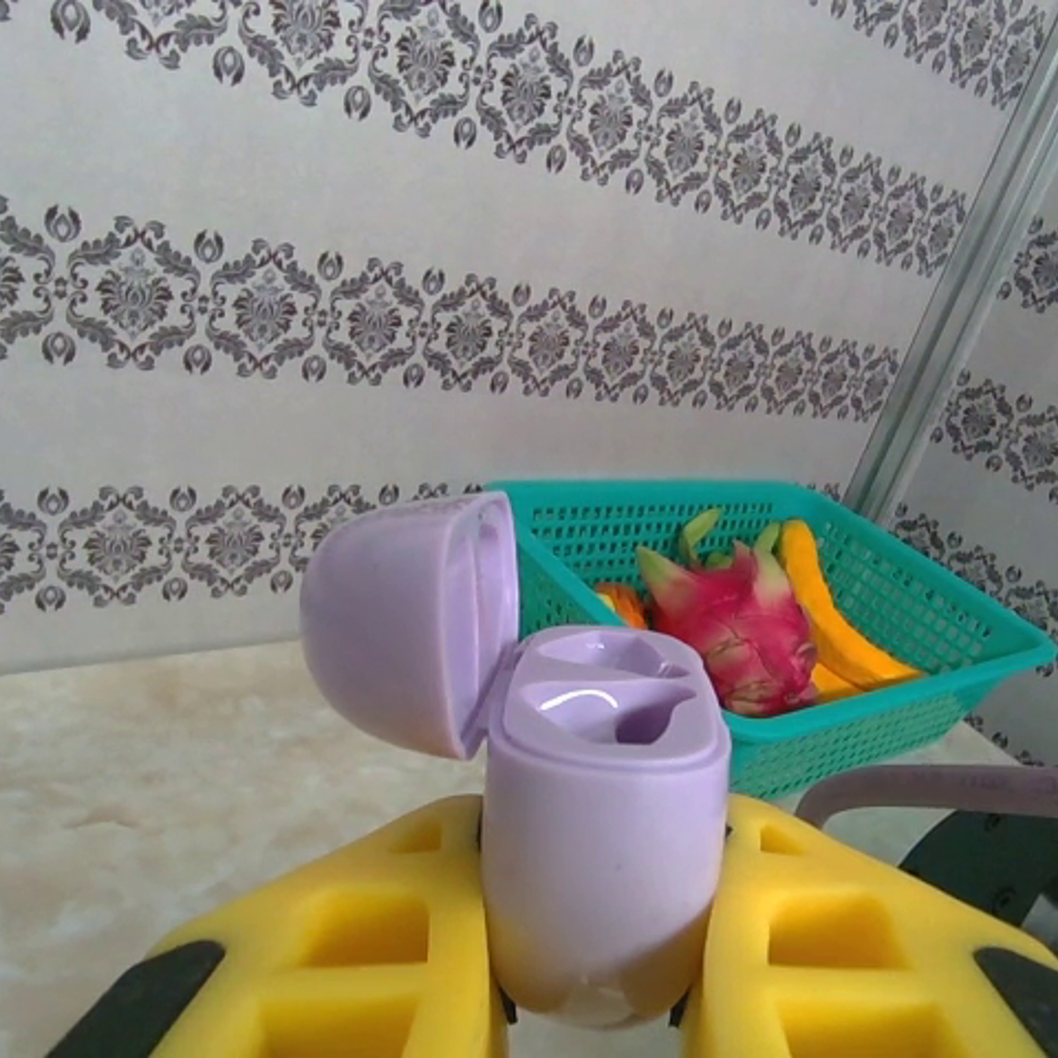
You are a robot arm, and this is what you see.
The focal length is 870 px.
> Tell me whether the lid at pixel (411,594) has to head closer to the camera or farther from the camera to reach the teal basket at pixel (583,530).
Farther.
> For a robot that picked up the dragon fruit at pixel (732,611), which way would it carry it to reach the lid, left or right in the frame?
Left.
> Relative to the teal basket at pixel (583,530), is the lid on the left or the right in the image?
Left.
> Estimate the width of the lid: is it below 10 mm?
Nope.
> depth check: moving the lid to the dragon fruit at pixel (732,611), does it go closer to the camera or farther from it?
Farther.
